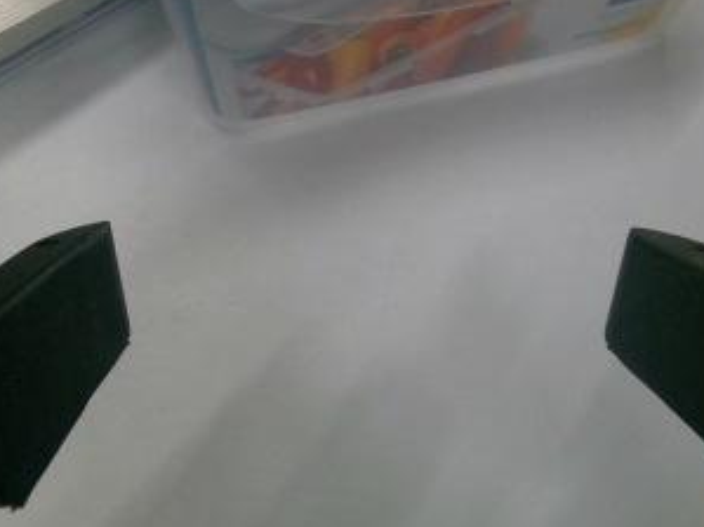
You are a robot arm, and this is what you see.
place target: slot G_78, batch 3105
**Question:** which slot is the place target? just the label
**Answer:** G_78

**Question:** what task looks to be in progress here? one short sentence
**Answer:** It's unclear, but an open gripper is held over a mostly bare pale surface near a clear plastic container.

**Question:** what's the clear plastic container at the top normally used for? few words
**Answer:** Storing or carrying items

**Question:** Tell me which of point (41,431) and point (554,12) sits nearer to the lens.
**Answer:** It's point (41,431).

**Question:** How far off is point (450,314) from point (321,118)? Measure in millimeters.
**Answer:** Straight line: 85 millimetres.

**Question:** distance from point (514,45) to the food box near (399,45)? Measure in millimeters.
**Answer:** Straight line: 47 millimetres.

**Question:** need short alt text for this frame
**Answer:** Open gripper above a pale surface, clear container behind

